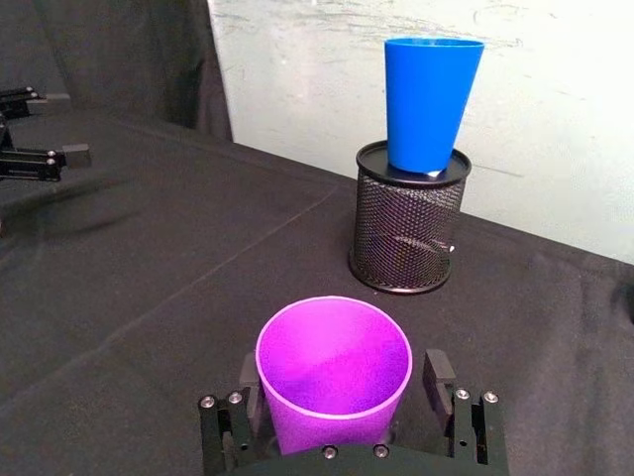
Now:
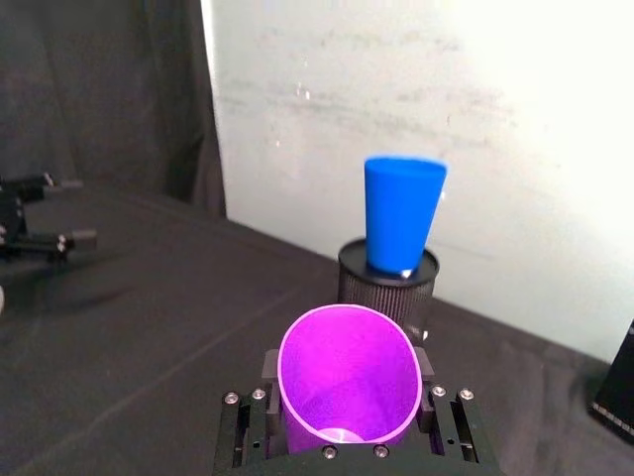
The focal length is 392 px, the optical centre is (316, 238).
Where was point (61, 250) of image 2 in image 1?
[51, 163]
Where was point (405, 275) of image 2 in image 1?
[432, 175]
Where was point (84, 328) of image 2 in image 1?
[89, 253]
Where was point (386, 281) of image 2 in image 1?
[411, 181]
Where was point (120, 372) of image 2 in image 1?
[128, 293]
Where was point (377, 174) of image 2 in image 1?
[401, 54]
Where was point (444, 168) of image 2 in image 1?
[480, 44]
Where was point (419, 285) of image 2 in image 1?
[448, 185]
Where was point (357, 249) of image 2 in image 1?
[377, 152]
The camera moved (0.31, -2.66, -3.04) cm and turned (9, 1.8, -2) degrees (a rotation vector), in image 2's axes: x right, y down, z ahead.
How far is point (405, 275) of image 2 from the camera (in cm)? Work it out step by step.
Match in image 1: (432, 175)
Lens distortion: small
Corrected for the turn = (432, 175) rotated by (-9, -1.8, 2) degrees = (418, 241)
Shift in y = 241 − 275 = -34 px
Pixels from centre = 241 − 238 = 3 px
Depth = (focal length × move down − pixels from centre × move ahead) ÷ shift = (392 × (-2.66) − 3 × (-3.04)) ÷ (-34) = (-1042.72 − (-9.12)) ÷ (-34) = -1033.6 ÷ (-34) = 30.4 cm
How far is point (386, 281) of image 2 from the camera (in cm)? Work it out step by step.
Match in image 1: (411, 181)
Lens distortion: small
Corrected for the turn = (411, 181) rotated by (-9, -1.8, 2) degrees = (398, 246)
Shift in y = 246 − 281 = -35 px
Pixels from centre = 246 − 238 = 8 px
Depth = (focal length × move down − pixels from centre × move ahead) ÷ shift = (392 × (-2.66) − 8 × (-3.04)) ÷ (-35) = (-1042.72 − (-24.32)) ÷ (-35) = -1018.4 ÷ (-35) = 29.1 cm
